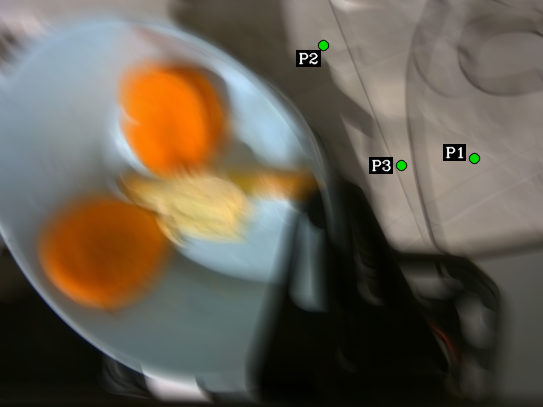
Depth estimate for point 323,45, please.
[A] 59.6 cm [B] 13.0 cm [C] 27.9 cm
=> A
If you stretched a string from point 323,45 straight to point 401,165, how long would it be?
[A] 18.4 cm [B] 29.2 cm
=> B
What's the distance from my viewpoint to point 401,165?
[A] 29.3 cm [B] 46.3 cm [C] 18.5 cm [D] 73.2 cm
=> D
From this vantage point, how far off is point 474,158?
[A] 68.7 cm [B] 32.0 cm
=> A
